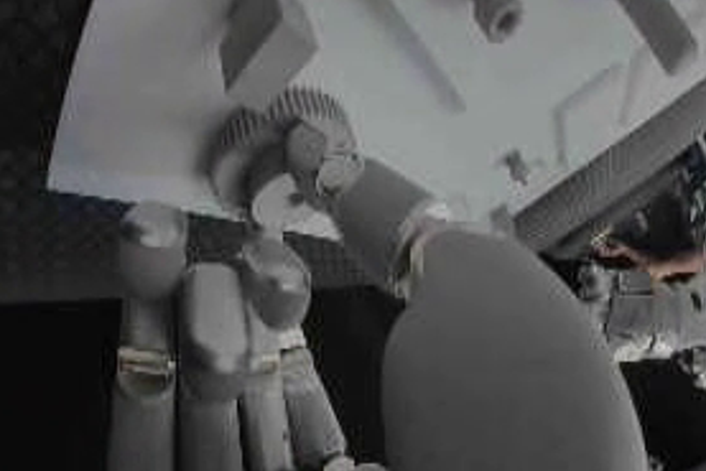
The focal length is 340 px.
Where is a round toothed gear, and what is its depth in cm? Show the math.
Position in the image: (248, 151)
Edge pixels: (211, 182), (338, 102)
Size in the image = sqrt((338 - 211)^2 + (182 - 102)^2) = 150 px
Actual size ≈ 5.3 cm
Depth = focal length * actual size / size in the image = 340 * 5.3 / 150 = 12.0 cm
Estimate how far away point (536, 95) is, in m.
0.17
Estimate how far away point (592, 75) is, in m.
0.17
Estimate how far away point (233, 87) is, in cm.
7.2
